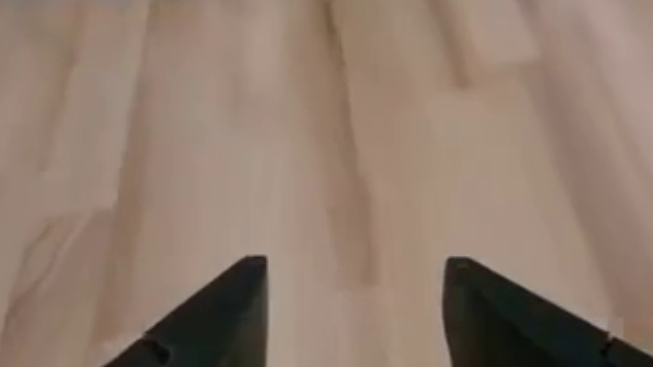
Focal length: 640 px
<question>Camera-wise, the spot at 296,261 or the spot at 610,352, which is closer?</question>
<answer>The spot at 610,352</answer>
<question>Looking at this photo, what's the depth of the spot at 612,216?</question>
<answer>35.8 cm</answer>
<question>Depth estimate for the spot at 81,243, please.</question>
<answer>34.5 cm</answer>
<question>Along the viewing direction, how far away is the spot at 277,291?</question>
<answer>32.7 cm</answer>
<question>Give me the depth of the spot at 580,186.</question>
<answer>37.0 cm</answer>
